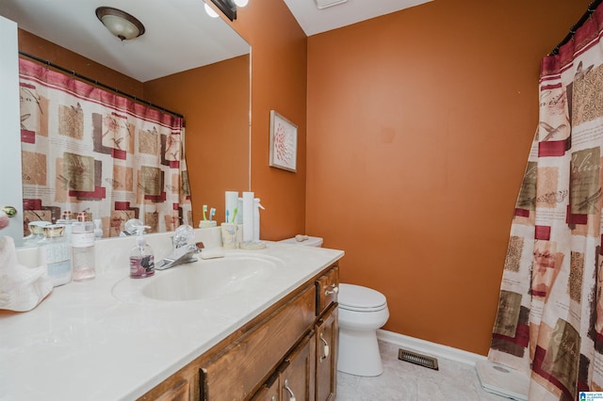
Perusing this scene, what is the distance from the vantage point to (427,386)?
1383 mm

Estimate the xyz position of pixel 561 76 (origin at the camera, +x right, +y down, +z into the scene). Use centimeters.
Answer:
(138, -66, 131)

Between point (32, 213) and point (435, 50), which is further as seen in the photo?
point (435, 50)

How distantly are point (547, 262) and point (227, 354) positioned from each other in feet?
5.47

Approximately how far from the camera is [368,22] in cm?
184

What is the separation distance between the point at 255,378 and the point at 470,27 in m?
2.19

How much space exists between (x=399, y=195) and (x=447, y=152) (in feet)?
1.36

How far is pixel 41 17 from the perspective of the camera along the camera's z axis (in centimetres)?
67

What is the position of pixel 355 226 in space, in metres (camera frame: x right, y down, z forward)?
(0.42, 0.20, 1.92)

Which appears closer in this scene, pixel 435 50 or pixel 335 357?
pixel 335 357

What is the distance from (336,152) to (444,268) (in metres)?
1.14

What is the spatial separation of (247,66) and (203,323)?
1330 millimetres

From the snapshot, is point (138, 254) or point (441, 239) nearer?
point (138, 254)

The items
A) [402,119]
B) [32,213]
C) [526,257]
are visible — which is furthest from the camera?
[402,119]

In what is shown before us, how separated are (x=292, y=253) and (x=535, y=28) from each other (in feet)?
6.29

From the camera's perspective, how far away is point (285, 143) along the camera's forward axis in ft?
5.64

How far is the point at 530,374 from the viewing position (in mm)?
1347

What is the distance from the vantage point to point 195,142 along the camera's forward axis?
1.10 m

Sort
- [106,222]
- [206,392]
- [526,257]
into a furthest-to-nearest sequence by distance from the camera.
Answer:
[526,257]
[106,222]
[206,392]

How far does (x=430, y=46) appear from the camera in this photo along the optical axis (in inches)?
66.1

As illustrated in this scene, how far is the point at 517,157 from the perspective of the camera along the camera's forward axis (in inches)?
58.4

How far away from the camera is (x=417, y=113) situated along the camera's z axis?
5.62 ft

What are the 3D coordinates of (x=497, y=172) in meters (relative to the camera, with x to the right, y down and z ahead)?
(1.22, -0.17, 1.53)
